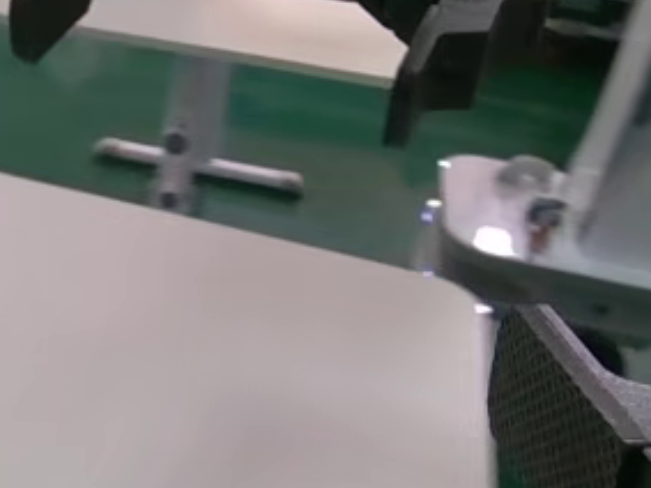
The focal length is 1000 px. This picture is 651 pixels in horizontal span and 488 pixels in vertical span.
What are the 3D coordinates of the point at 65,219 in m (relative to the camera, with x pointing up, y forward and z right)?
(0.022, 0.881, -0.234)

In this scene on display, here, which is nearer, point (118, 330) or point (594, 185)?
point (118, 330)

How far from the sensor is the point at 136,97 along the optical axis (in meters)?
3.145

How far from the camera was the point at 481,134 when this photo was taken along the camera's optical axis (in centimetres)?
339.7

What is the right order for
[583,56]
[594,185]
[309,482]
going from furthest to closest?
[583,56] → [594,185] → [309,482]

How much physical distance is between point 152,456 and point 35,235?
0.950 ft

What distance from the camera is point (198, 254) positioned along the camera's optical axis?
87.4 centimetres

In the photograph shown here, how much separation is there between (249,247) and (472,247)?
114.1 centimetres

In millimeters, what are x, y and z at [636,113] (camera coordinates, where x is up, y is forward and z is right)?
(226, 1916, 526)

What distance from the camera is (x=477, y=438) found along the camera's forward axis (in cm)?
73.8

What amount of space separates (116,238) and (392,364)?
0.866ft

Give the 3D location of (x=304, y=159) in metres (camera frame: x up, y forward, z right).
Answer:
(0.245, 2.999, -0.072)

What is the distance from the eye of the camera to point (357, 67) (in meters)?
1.335

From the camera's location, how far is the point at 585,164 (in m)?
2.088

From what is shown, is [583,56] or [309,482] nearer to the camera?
[309,482]

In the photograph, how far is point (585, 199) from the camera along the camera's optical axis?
2032 millimetres

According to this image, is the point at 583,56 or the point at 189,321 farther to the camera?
the point at 583,56

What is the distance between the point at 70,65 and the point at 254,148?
761 mm

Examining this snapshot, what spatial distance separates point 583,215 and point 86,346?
1.463 metres

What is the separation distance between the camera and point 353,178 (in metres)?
2.954

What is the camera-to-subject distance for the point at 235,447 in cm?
66.8

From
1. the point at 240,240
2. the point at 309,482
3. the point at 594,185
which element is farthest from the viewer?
the point at 594,185

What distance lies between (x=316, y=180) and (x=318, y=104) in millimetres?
581
